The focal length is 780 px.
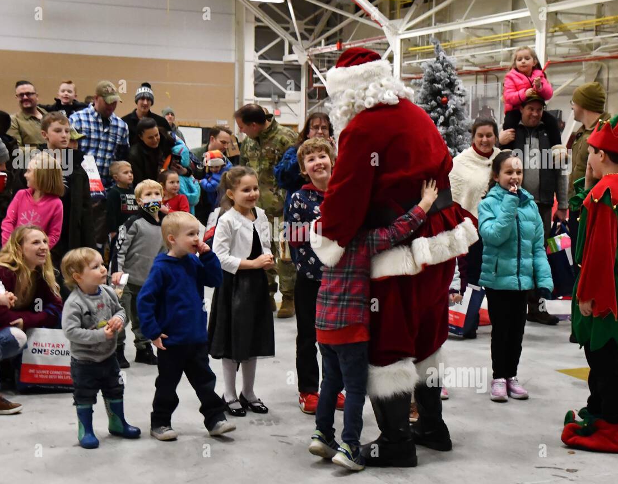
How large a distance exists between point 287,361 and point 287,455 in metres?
1.80

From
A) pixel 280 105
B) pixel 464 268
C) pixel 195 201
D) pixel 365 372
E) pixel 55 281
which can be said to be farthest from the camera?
pixel 280 105

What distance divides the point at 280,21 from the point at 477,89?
672 centimetres

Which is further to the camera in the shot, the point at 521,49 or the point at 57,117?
the point at 521,49

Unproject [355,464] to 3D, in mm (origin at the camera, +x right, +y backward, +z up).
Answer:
(195, -3240, -932)

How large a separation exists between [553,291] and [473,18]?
10.9 meters

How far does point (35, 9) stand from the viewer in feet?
53.8

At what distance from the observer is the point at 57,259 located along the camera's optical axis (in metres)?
4.98

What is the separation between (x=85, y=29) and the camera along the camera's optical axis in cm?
1684

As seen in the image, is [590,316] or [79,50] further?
[79,50]

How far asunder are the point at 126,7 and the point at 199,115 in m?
2.86

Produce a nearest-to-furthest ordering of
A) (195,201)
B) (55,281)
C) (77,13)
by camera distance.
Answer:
(55,281) → (195,201) → (77,13)

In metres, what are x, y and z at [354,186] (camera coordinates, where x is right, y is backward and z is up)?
(0.18, -3.09, 0.22)

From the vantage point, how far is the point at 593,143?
3.58 meters

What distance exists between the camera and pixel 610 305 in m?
3.43

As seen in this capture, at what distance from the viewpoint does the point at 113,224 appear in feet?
19.1

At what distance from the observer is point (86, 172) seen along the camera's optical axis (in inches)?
210

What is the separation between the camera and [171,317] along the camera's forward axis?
3571 mm

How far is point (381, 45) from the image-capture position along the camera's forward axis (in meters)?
19.6

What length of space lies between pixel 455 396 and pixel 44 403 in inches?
91.9

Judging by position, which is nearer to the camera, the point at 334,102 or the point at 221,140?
the point at 334,102

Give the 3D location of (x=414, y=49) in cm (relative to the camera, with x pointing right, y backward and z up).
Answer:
(228, -1687, 415)

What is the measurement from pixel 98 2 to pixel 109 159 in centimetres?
1194
